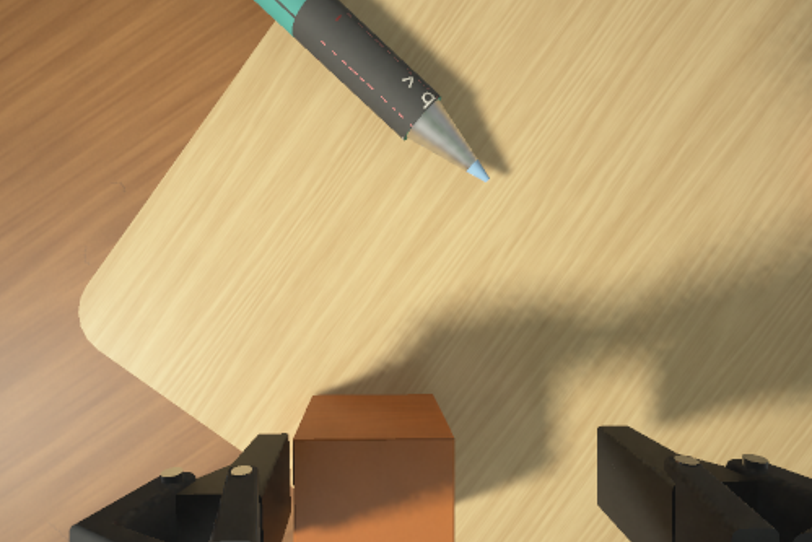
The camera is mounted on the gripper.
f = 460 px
1. Looking at the image, is the marker situated on the gripper's left or right?
Left, that's it.
2. What left/right and up/down correction puts pixel (x=575, y=83) dead ahead of the jaws?
Shift it 5 centimetres right and 12 centimetres up.
3. Along the approach direction, how far is pixel (x=575, y=83) past the fingertips?
3 centimetres in the pointing direction.
4. As seen by the hand camera, should the hand move up or down to line up on the marker?
It's up.
